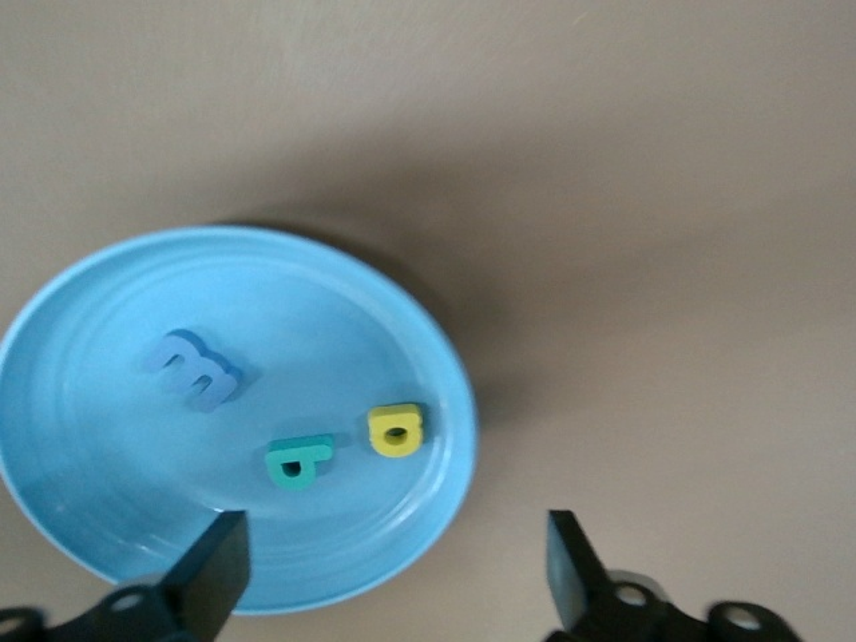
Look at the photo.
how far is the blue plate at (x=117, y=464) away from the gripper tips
I estimate 15.2 cm.
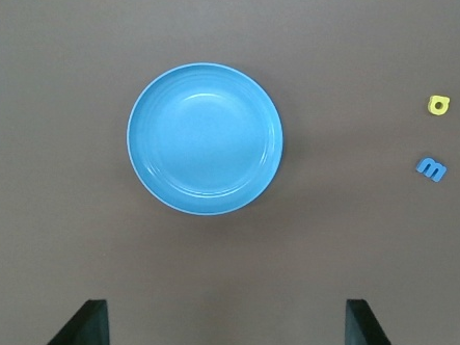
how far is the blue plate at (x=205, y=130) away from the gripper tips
I estimate 38.0 cm.
